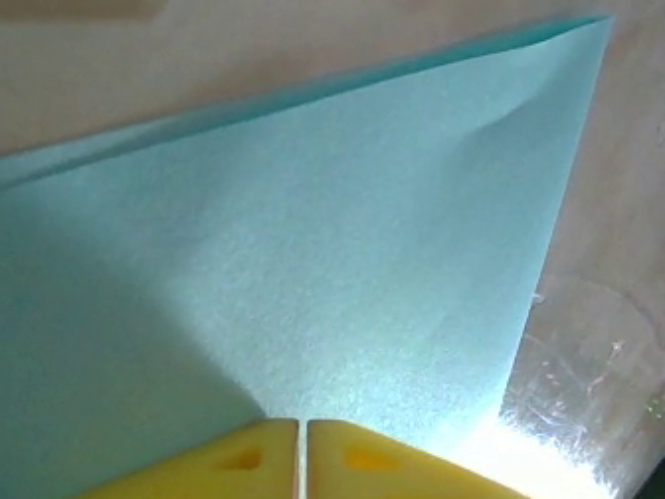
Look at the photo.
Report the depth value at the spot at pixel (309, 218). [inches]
Looks like 3 inches.
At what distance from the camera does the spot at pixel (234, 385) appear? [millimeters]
Around 84 millimeters.
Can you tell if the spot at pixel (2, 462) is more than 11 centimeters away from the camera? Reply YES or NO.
NO
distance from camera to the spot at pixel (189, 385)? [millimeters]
Somewhere near 79 millimeters.
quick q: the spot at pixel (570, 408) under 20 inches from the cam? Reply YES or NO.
YES
